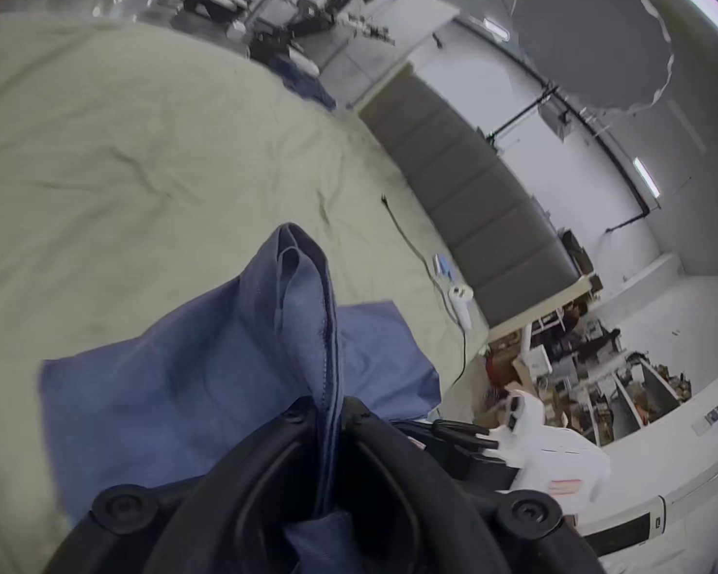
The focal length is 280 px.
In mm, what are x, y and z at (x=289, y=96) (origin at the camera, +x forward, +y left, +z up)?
(704, 203, 594)

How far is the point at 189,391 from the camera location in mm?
171

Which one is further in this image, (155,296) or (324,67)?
(324,67)

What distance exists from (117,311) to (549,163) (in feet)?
24.67

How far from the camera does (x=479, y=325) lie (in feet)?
2.64

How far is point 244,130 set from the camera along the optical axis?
433 mm

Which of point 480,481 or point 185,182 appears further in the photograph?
point 185,182

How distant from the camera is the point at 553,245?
0.75 metres

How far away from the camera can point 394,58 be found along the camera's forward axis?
6.912 ft

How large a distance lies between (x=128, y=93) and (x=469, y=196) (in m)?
0.99

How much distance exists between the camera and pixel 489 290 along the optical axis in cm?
88.5

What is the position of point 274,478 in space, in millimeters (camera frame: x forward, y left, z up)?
(61, 22, -53)

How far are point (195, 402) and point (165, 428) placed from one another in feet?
0.11

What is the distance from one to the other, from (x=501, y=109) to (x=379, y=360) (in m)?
7.42

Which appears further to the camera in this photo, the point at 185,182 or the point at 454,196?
the point at 454,196

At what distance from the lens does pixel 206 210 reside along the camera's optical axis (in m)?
0.29

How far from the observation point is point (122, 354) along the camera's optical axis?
0.495 ft

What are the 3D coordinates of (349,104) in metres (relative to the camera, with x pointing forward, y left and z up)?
(2.514, 0.058, 1.938)

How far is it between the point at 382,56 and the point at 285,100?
243.5 centimetres

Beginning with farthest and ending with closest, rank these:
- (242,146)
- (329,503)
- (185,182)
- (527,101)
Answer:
(527,101)
(242,146)
(185,182)
(329,503)

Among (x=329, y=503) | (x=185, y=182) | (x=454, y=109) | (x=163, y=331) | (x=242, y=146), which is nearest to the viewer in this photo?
(x=329, y=503)

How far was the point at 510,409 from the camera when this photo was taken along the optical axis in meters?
0.23

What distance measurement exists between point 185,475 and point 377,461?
6.12 inches
